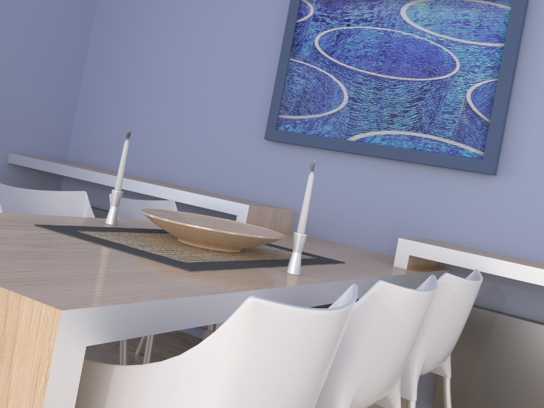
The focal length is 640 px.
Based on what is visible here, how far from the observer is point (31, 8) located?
394cm

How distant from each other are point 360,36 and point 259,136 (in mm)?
802

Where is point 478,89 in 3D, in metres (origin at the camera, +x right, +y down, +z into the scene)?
(0.97, -0.54, 2.95)

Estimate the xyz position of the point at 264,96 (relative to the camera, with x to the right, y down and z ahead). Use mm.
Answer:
(-41, -614, 3622)

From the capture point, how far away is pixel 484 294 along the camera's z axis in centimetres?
295

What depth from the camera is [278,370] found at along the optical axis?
3.66 feet

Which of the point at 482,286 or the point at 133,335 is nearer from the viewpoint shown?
the point at 133,335

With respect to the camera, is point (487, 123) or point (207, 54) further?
point (207, 54)

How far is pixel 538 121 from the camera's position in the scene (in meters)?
2.87

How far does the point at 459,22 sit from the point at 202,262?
1.94 m

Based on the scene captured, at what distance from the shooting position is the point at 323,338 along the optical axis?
1182 mm

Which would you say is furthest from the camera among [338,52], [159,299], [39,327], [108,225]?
[338,52]

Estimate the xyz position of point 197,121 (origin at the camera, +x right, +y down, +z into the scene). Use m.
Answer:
(-0.45, -0.50, 3.86)

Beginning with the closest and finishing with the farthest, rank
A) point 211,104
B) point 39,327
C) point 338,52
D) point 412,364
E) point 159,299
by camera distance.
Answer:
point 39,327 → point 159,299 → point 412,364 → point 338,52 → point 211,104

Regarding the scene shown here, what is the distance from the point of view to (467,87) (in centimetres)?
297

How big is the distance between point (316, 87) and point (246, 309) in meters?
2.48

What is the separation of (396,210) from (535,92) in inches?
33.5

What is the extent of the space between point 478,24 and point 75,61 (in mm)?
2673

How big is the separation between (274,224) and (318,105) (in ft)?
2.21

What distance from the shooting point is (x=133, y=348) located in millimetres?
3318

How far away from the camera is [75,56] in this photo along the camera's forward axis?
429cm

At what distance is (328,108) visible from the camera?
3.34 meters

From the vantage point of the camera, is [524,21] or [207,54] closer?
[524,21]
